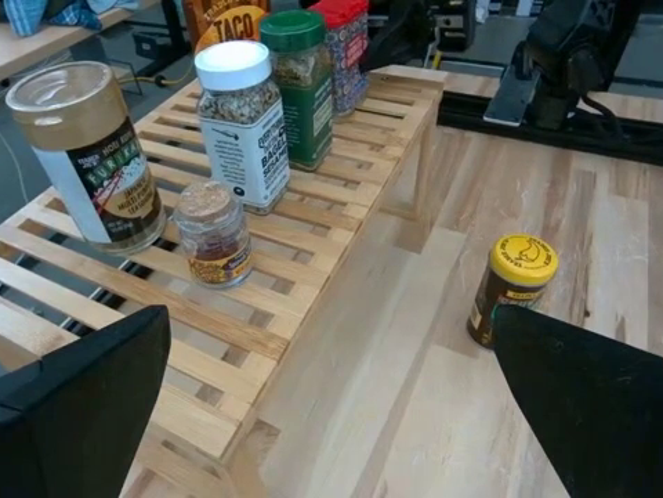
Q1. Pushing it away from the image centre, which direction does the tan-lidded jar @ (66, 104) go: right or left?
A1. left

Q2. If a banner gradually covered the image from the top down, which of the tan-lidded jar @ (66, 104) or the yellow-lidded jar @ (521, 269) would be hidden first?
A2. the tan-lidded jar

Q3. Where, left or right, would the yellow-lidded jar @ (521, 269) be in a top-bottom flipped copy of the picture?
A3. right

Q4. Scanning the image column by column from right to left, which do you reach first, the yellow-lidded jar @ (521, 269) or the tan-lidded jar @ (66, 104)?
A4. the yellow-lidded jar

